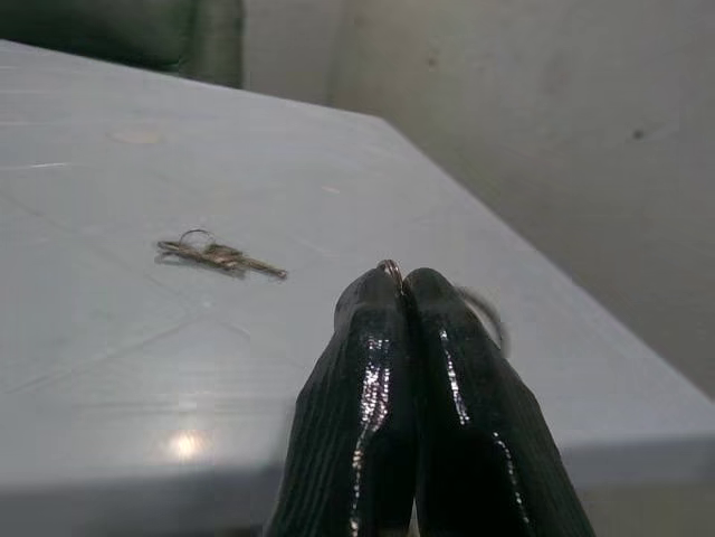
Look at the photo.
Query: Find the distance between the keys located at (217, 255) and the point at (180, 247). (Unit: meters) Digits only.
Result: 0.025
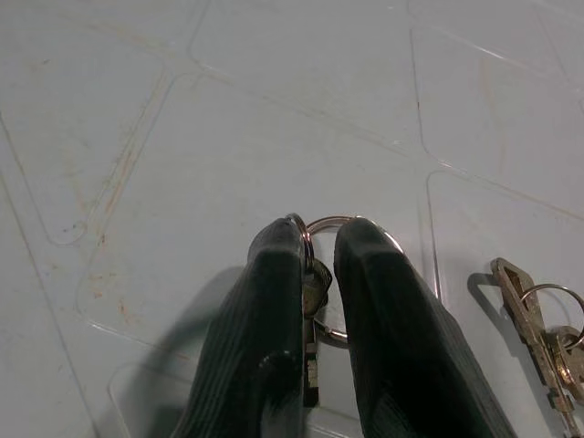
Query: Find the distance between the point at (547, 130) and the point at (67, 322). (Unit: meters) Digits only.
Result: 0.231
